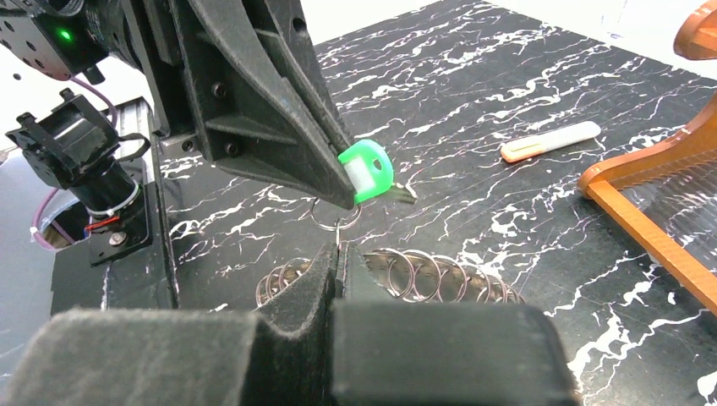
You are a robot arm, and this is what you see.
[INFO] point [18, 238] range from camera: 473 millimetres.
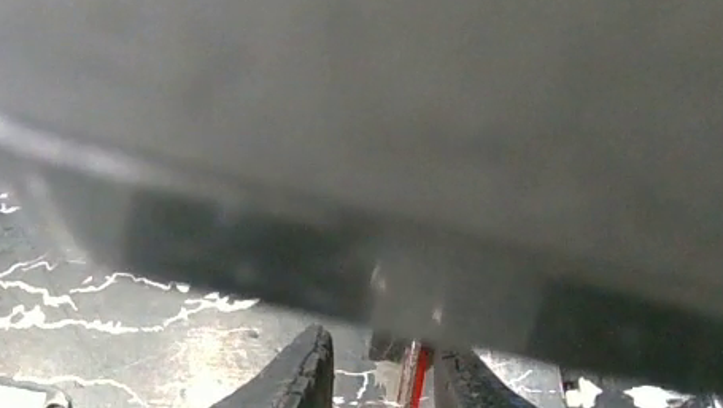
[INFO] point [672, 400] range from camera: 309 millimetres.
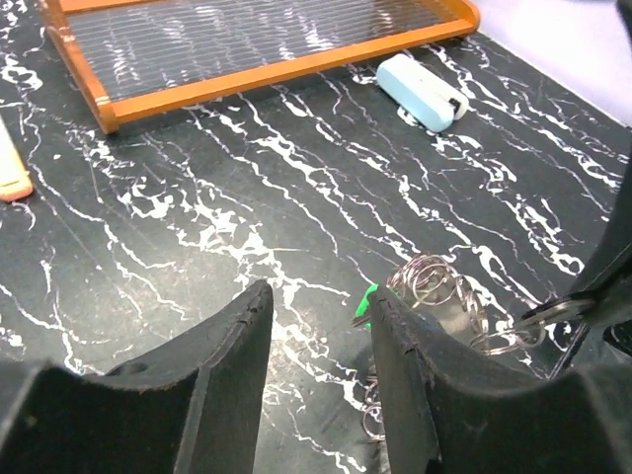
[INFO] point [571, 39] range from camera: 581 millimetres.
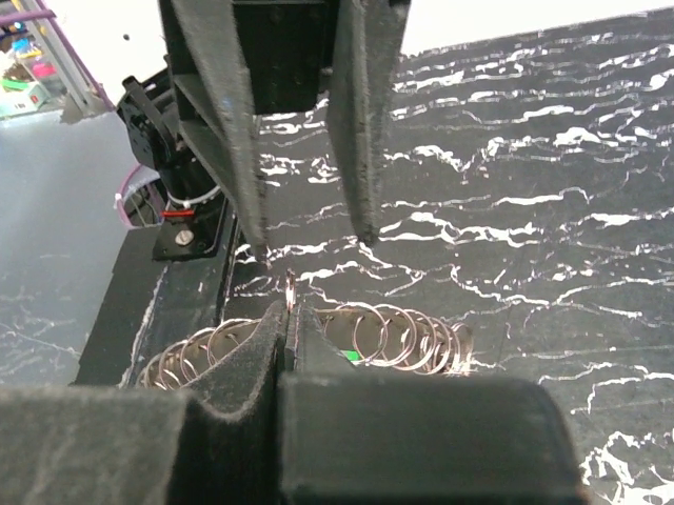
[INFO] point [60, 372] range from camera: 383 millimetres.
